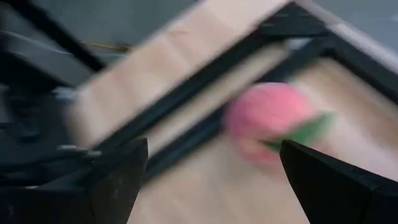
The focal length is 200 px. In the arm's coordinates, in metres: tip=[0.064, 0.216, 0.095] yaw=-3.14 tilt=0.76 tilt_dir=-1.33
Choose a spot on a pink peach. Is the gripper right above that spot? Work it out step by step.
Pink peach: pixel (267, 121)
Where the gripper would land: (233, 170)
Error right in the image ≈ 0.034 m
Error up in the image ≈ 0.032 m
Image right, in the arm's axes = (cos(yaw), sin(yaw)) = (cos(-3.14), sin(-3.14)) = (-1.000, -0.002)
Image up, in the arm's axes = (-sin(yaw), cos(yaw)) = (0.002, -1.000)
Move = error right × image right + error up × image up = 0.034 × (-1.000, -0.002) + 0.032 × (0.002, -1.000) = (-0.034, -0.032) m
New position = tip + move = (0.064, 0.216) + (-0.034, -0.032) = (0.030, 0.184) m
Length of the move = √((-0.034)² + (-0.032)²) = 0.047 m
Lined up (within 0.02 m)? 0.047 ≥ 0.02, so no
